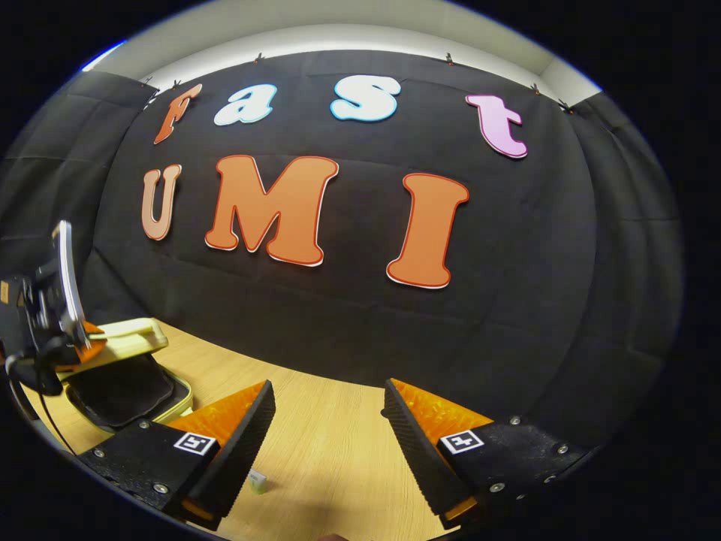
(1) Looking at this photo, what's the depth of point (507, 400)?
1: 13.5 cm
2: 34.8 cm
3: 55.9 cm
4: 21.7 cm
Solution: 3
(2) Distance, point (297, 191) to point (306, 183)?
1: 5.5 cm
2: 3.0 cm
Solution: 2
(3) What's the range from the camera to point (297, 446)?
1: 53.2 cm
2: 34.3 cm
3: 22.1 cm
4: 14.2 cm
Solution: 2
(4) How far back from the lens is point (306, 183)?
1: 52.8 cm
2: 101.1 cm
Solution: 1
